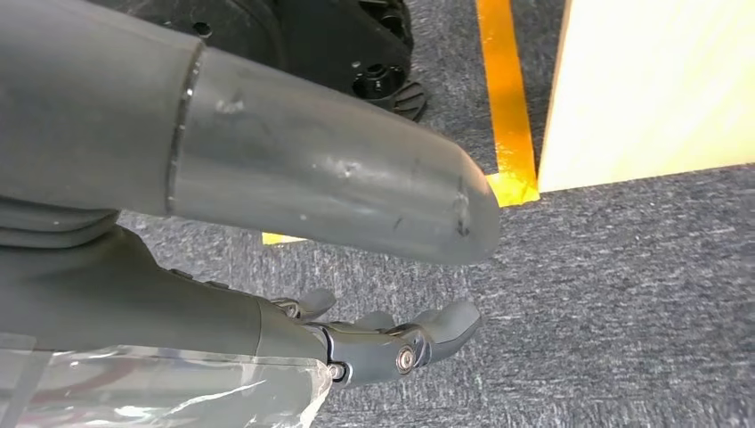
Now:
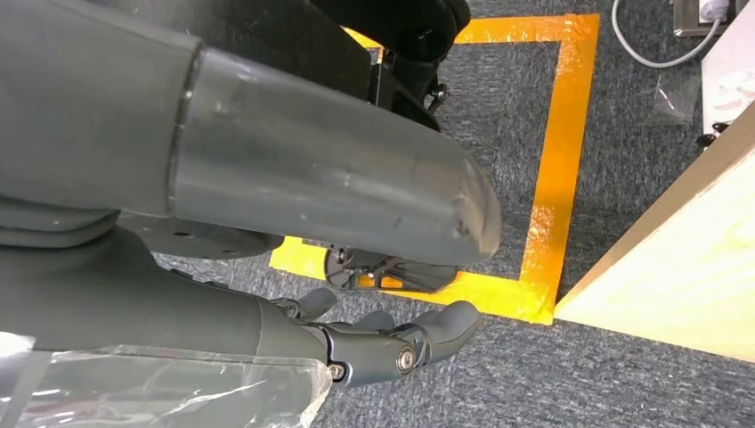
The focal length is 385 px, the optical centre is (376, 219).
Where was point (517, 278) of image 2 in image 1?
[496, 171]
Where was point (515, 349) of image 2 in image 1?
[514, 233]
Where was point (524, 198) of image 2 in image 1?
[481, 101]
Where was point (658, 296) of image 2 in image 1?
[615, 63]
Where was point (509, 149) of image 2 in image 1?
[454, 65]
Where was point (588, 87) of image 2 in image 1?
out of view
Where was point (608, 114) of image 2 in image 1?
[530, 8]
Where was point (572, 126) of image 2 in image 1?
[503, 27]
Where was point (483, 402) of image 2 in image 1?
[501, 289]
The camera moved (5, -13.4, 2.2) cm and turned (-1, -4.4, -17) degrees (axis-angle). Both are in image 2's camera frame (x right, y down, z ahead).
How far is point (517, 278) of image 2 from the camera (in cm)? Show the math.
Same point in image 1: (496, 171)
Lens distortion: small
Without the rotation = (496, 171) rotated by (1, 4.4, 17) degrees = (539, 206)
Disparity in y = 206 - 278 = -72 px
Pixels from centre = 206 - 219 = -13 px
Depth = (focal length * move down - pixels from centre * move ahead) / disparity = (385 * (-13.4) - (-13) * 2.2) / (-72) = (-5159 - (-28.6)) / (-72) = -5130.4 / (-72) = 71.3 cm
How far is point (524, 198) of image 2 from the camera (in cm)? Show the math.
Same point in image 1: (481, 101)
Lens distortion: small
Without the rotation = (481, 101) rotated by (1, 4.4, 17) degrees = (546, 132)
Disparity in y = 132 - 198 = -66 px
Pixels from centre = 132 - 219 = -87 px
Depth = (focal length * move down - pixels from centre * move ahead) / disparity = (385 * (-13.4) - (-87) * 2.2) / (-66) = (-5159 - (-191.4)) / (-66) = -4967.6 / (-66) = 75.3 cm
